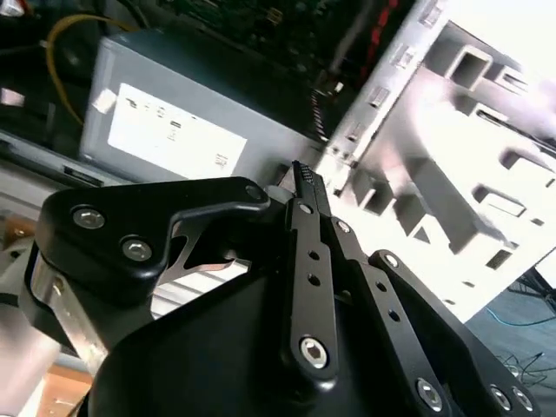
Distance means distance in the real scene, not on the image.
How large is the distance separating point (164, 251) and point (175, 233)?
0.049 ft

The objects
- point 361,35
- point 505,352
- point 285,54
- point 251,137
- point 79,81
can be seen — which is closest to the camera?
point 361,35

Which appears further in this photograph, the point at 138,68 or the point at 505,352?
the point at 505,352

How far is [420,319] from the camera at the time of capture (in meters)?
0.102

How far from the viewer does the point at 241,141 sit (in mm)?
215

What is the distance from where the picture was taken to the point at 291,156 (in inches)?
8.61

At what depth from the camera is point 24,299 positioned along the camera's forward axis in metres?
0.089

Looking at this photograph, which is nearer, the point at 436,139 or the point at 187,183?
the point at 187,183

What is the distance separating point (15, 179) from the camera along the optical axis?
22.0cm

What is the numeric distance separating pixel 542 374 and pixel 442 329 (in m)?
2.539

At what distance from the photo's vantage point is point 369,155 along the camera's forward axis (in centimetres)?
37.6

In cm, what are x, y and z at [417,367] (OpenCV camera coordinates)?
(3.0, 3.4, 7.2)

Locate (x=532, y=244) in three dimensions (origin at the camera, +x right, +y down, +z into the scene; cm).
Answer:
(32.8, 5.0, 43.7)

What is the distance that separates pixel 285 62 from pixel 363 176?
14.8cm

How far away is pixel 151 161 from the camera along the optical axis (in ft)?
0.737

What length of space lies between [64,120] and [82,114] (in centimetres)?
3.1

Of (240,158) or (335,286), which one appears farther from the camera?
(240,158)

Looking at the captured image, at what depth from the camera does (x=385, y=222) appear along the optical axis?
1.402 ft

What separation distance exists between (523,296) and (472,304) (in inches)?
57.38

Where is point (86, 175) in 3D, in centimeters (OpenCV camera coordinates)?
(-12.4, -2.0, 22.2)

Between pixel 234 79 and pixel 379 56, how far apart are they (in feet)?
0.338

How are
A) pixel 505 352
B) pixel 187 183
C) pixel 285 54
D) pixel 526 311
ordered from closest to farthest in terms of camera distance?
pixel 187 183 < pixel 285 54 < pixel 526 311 < pixel 505 352

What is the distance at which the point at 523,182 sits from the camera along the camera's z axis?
1.256 feet
